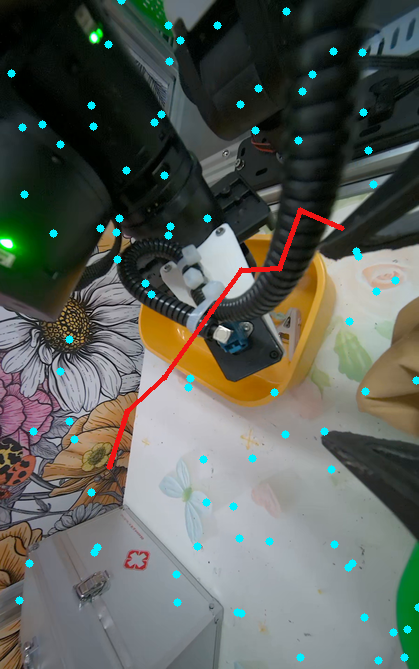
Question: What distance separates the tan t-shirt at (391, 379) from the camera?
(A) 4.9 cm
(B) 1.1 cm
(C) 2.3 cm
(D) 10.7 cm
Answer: (D) 10.7 cm

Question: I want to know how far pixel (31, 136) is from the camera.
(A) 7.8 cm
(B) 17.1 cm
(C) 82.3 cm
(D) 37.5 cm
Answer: (A) 7.8 cm

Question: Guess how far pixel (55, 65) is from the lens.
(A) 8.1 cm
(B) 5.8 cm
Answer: (A) 8.1 cm

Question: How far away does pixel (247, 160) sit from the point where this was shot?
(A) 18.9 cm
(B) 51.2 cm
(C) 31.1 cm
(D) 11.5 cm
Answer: (C) 31.1 cm

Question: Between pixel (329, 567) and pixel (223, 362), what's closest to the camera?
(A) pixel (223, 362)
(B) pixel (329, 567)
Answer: (A) pixel (223, 362)

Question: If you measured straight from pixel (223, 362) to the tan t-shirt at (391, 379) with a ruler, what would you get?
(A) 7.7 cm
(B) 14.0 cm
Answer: (A) 7.7 cm

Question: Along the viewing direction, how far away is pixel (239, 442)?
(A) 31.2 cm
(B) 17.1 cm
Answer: (A) 31.2 cm

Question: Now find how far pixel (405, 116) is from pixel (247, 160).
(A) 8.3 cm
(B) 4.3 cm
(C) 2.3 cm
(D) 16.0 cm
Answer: (D) 16.0 cm

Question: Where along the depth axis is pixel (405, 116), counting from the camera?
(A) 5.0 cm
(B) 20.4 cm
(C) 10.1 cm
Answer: (B) 20.4 cm

